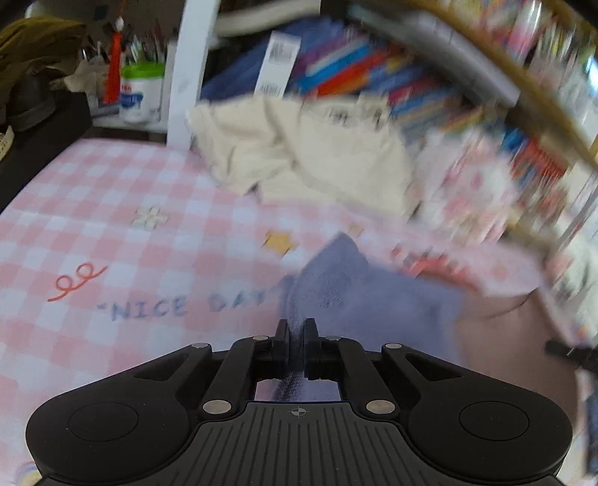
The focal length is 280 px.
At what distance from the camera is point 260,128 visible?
0.32m

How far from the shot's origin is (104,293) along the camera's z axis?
185mm

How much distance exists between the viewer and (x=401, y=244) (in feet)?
1.16

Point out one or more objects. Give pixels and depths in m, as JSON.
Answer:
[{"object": "bookshelf", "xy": [373, 75], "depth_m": 0.365}, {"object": "cream garment", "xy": [307, 157], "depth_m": 0.345}, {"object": "mat", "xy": [111, 232], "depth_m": 0.225}]

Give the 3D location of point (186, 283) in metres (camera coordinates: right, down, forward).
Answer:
(-0.094, 0.020, 0.219)

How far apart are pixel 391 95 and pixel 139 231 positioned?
1.362ft

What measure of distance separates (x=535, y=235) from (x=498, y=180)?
1.258 feet

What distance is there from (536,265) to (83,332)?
83.2 cm

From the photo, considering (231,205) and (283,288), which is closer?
(283,288)

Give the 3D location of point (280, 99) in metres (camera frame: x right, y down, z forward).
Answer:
(-0.025, -0.204, 0.317)

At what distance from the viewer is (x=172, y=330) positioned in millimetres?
188

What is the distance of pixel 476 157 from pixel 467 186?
48 millimetres

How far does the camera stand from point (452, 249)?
0.39m

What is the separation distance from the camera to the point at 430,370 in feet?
0.26

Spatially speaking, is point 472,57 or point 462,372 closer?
point 462,372

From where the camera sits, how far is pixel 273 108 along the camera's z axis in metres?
0.32

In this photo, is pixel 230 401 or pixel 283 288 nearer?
pixel 230 401

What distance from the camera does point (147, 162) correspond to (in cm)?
31.5
